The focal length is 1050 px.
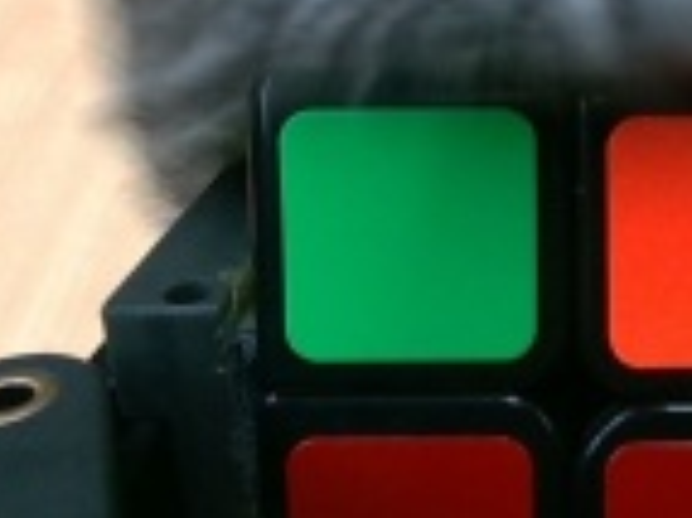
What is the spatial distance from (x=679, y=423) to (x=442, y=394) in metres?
0.017

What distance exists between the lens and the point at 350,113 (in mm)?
77

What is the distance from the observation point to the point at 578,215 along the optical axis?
72 millimetres

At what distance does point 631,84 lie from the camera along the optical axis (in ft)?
0.231

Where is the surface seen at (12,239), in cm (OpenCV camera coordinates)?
(-7.6, -0.5, 27.3)

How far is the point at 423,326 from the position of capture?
76 mm

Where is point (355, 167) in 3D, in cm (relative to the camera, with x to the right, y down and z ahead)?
(0.1, -0.7, 7.7)

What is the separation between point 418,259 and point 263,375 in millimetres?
14

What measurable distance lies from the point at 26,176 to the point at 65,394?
214 mm

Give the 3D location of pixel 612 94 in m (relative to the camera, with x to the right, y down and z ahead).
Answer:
(0.018, -0.012, 0.071)

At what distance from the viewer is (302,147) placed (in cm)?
7.8

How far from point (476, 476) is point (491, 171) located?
0.022 m

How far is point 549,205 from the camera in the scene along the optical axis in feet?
0.239

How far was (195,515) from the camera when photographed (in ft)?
0.274

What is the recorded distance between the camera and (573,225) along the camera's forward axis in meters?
0.072

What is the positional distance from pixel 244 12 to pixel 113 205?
7.26 inches

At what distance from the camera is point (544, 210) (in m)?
0.073
